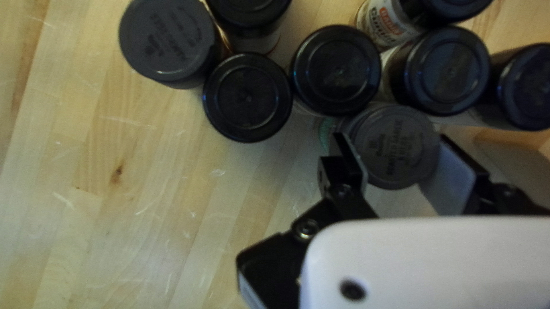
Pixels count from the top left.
- How wide does the small dark-capped spice jar at (247, 95) measure? A rough figure will do.
- Probably around 4cm.
